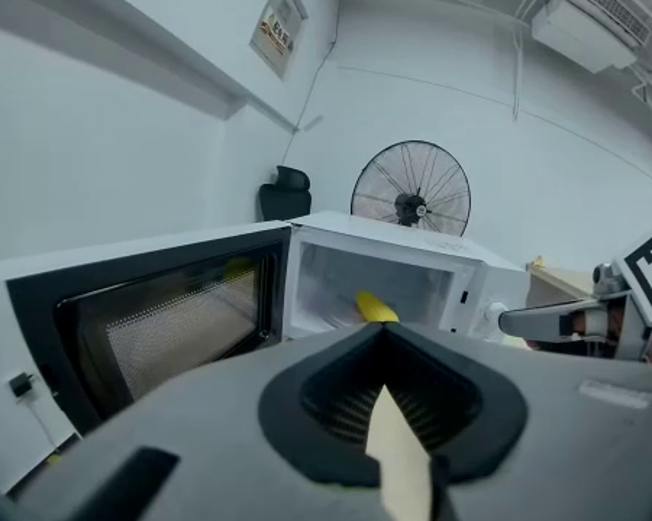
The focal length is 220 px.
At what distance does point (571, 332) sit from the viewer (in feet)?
0.361

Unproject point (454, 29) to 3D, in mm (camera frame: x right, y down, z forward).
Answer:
(1039, -2063, 1059)

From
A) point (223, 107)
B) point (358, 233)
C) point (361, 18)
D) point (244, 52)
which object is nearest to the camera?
point (358, 233)

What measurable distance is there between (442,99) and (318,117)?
1087 millimetres

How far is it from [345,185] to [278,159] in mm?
567

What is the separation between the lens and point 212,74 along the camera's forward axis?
2.482 feet

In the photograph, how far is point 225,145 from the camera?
1.101 m

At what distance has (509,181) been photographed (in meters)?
1.363

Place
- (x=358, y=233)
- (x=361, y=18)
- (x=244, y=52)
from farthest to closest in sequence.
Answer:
(x=361, y=18)
(x=244, y=52)
(x=358, y=233)

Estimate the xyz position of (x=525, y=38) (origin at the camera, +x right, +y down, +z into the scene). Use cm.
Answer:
(179.6, -209.7, 83.9)

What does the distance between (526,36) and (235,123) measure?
2748 millimetres

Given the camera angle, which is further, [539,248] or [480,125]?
[539,248]

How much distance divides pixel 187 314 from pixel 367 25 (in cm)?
242.1

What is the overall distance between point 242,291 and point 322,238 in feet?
0.501

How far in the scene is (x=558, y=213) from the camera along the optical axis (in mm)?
1292

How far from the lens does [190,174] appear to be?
991mm

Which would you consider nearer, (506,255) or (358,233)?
(358,233)

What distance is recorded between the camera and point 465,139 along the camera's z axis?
137.1 centimetres

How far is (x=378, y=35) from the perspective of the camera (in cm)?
127.8

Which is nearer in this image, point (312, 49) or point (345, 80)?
point (312, 49)

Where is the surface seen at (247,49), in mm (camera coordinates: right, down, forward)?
(-445, -964, 765)

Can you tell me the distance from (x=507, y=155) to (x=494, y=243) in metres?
0.807

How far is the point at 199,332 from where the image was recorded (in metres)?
0.269
